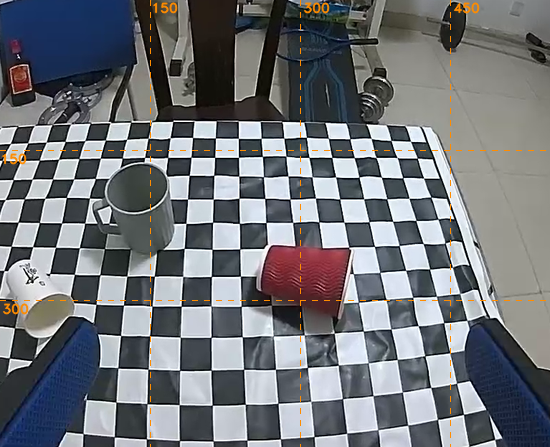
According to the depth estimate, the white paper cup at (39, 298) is 0.46 m from the camera.
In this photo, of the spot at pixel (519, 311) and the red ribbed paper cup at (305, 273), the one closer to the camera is the red ribbed paper cup at (305, 273).
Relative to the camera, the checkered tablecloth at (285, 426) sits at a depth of 0.47 m.
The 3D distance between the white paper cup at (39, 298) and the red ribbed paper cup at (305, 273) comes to 0.32 m.
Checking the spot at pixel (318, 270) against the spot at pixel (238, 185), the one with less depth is the spot at pixel (318, 270).
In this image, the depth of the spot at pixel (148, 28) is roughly 1.05 m.
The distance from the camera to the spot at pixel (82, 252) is 0.58 m.
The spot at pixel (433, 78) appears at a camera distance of 2.14 m.
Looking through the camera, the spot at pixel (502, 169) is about 1.77 m away.
